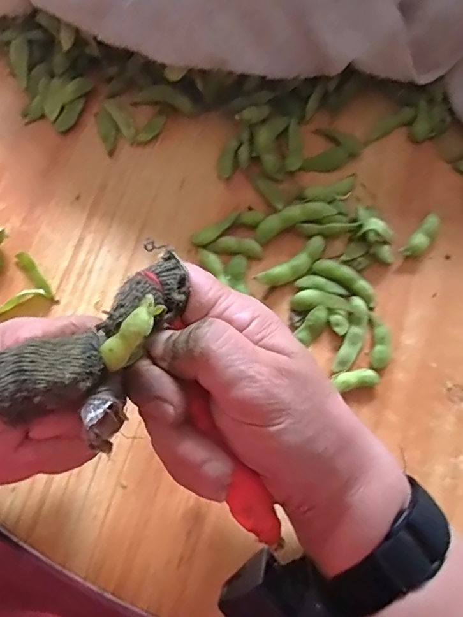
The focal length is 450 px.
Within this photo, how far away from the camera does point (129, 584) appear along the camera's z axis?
26.0cm

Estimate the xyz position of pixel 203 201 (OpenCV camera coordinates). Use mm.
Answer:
(-20, -76, 321)

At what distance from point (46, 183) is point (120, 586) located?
10.52 inches

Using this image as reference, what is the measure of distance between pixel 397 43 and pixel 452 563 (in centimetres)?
29.4

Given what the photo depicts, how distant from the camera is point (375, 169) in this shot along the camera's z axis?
325 millimetres

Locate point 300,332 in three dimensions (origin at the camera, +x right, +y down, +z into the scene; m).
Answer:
(0.045, 0.015, 0.293)

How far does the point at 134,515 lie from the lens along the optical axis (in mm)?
270

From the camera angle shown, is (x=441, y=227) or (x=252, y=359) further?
(x=441, y=227)

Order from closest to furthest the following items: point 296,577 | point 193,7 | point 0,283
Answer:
point 296,577 → point 193,7 → point 0,283

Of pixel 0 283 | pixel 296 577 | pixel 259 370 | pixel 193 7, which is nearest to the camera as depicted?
pixel 259 370

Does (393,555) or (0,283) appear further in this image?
(0,283)

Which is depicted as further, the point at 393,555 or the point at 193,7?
the point at 193,7

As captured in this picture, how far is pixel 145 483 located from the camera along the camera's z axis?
10.80 inches

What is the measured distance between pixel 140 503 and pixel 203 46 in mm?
279

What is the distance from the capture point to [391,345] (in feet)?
0.97

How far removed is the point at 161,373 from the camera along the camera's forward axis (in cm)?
18.4

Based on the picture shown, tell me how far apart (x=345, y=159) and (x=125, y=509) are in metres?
0.27

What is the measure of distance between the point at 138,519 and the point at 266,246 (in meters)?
0.19

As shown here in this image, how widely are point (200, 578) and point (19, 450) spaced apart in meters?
0.14

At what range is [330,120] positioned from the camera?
0.34 metres

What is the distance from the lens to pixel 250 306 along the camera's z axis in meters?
0.20

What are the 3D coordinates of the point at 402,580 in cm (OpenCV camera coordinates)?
(7.2, 11.5, 19.2)

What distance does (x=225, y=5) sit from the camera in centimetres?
26.6
